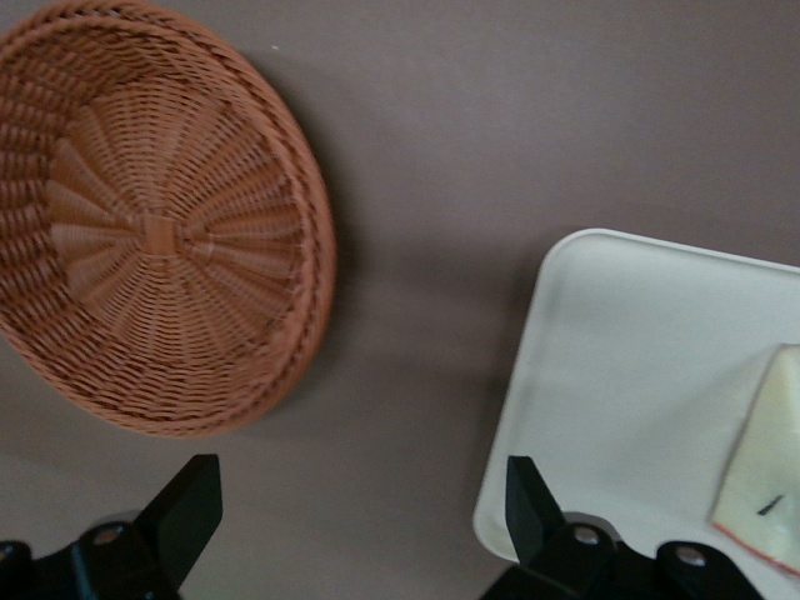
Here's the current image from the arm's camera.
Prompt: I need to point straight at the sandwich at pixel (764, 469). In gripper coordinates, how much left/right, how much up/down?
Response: Right: 26.1 centimeters; down: 8.7 centimeters.

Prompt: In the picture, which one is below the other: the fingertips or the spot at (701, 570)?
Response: The spot at (701, 570).

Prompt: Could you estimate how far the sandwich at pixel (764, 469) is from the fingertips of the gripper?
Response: 31.6 centimeters.

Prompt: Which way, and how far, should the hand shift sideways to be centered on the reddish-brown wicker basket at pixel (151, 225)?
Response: Left: 17.6 centimeters.

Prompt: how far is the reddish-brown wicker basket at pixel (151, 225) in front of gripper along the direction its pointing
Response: 21.6 centimeters.

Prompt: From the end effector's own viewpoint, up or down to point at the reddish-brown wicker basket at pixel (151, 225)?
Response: Up.

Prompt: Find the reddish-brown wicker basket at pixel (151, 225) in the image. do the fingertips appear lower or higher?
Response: Lower.

